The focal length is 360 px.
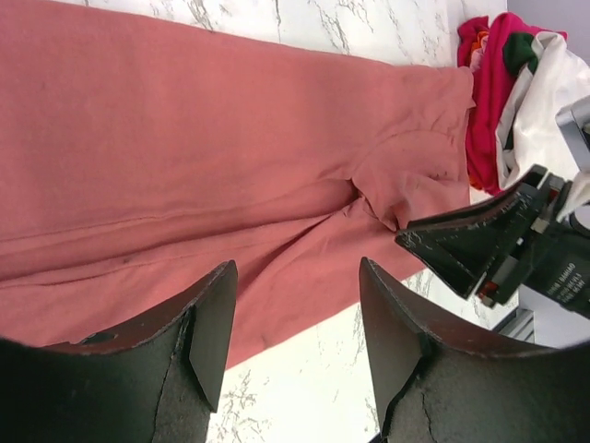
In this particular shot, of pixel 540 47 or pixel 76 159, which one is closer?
pixel 76 159

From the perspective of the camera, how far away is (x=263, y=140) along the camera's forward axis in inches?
11.48

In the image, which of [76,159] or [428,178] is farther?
[428,178]

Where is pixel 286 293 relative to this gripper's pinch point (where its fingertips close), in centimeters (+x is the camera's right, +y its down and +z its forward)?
(-1.0, 4.2, 16.1)

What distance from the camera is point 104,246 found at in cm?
22.1

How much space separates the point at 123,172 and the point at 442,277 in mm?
259

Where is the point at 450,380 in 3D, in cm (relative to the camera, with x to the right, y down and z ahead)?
(2.5, 2.6, 5.9)

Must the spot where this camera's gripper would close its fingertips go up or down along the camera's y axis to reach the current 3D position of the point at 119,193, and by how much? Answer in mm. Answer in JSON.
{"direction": "up", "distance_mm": 37}

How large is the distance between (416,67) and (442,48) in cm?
9.6

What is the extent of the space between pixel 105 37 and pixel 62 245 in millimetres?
127

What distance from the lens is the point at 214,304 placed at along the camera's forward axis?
0.358 feet

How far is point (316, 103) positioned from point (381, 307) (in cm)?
25.9

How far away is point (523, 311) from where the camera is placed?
2.418 feet

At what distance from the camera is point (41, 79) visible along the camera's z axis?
19.7 centimetres

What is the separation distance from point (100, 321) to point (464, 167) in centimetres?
45.5

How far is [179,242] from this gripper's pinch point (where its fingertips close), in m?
0.13

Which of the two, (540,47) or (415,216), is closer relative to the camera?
(415,216)

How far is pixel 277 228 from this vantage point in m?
0.29

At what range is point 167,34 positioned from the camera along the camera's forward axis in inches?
9.44

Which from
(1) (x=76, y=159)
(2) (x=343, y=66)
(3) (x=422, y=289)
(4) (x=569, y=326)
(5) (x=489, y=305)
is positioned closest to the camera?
(1) (x=76, y=159)

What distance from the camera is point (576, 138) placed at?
0.708ft

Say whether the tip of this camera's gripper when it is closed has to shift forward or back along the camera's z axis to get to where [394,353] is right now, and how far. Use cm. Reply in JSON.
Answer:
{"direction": "back", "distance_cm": 5.5}

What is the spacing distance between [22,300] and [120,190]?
3.13 inches

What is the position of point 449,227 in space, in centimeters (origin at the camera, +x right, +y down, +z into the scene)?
(11.9, 0.3, 28.8)

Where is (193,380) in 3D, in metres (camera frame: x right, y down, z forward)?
(-0.027, 0.039, 0.089)

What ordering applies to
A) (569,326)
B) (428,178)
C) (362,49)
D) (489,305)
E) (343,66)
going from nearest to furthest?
(489,305) → (343,66) → (362,49) → (428,178) → (569,326)

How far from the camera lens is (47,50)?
7.81 inches
